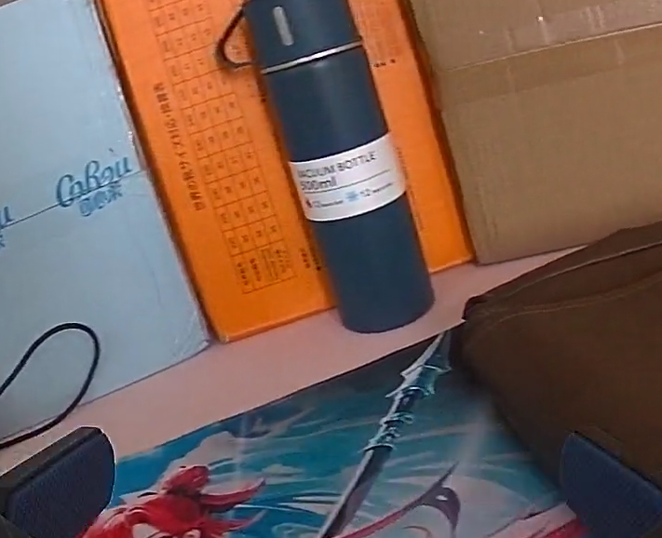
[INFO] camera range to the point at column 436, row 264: 495 millimetres.
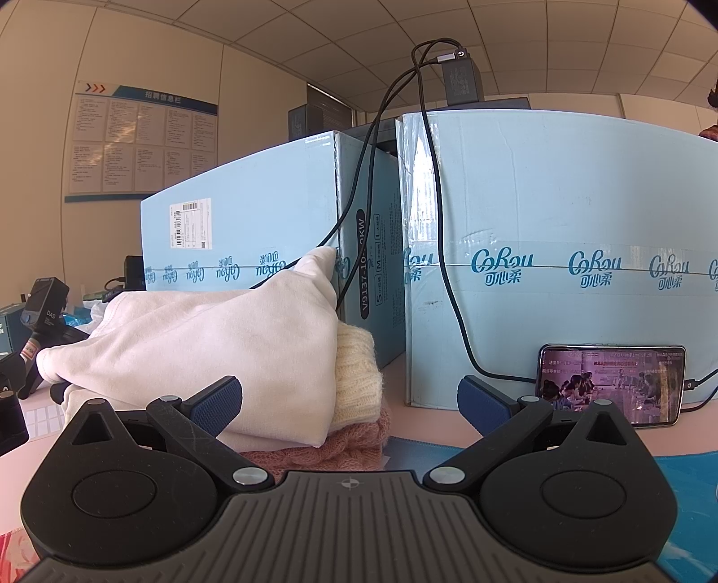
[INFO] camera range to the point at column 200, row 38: 1838 millimetres.
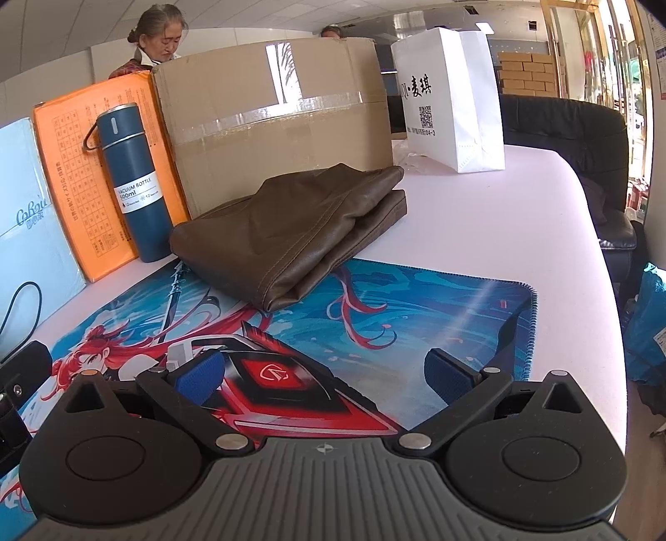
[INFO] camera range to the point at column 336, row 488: 44 millimetres.
